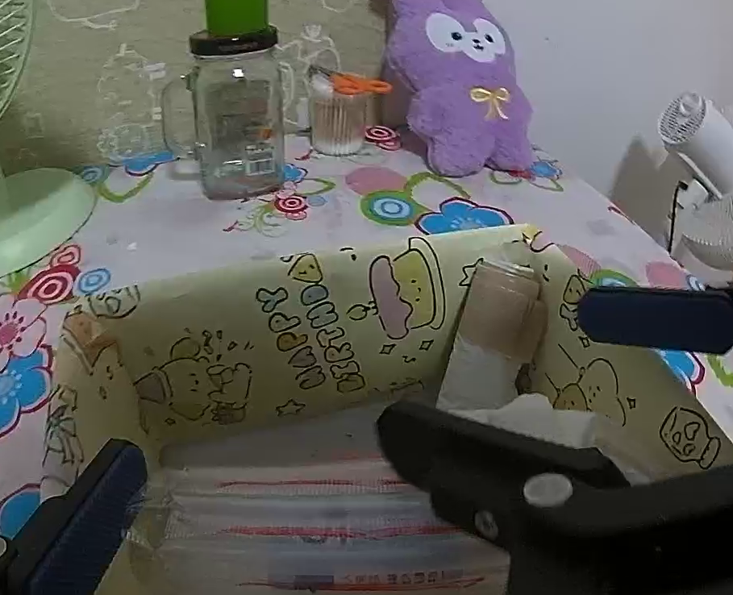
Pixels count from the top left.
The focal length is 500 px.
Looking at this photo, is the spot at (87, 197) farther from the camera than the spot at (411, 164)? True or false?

false

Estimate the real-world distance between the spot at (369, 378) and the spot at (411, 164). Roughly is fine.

31 cm

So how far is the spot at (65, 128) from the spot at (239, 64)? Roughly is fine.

24 cm

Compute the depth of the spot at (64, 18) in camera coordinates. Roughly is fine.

36 cm

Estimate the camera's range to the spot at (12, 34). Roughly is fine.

22 cm

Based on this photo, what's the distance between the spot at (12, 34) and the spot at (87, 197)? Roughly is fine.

20 cm

